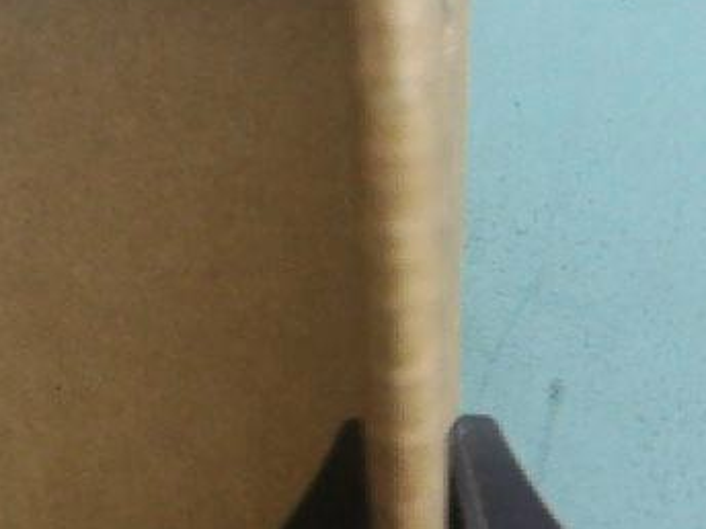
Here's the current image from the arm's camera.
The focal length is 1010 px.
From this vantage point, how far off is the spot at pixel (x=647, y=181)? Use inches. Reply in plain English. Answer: From the viewpoint of this photo, the spot at pixel (x=647, y=181) is 19.1 in away.
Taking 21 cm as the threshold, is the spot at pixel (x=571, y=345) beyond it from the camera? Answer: Yes.
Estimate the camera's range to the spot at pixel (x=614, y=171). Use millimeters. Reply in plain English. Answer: From where the picture was taken, the spot at pixel (x=614, y=171) is about 488 mm away.
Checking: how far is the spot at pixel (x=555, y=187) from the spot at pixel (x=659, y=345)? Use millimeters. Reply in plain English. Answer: The segment joining the spot at pixel (x=555, y=187) and the spot at pixel (x=659, y=345) has a length of 89 mm.
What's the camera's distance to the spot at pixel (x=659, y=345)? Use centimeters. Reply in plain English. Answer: The range from the camera to the spot at pixel (x=659, y=345) is 46.0 cm.
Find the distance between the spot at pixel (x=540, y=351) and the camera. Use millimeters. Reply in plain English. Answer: The depth of the spot at pixel (x=540, y=351) is 458 mm.
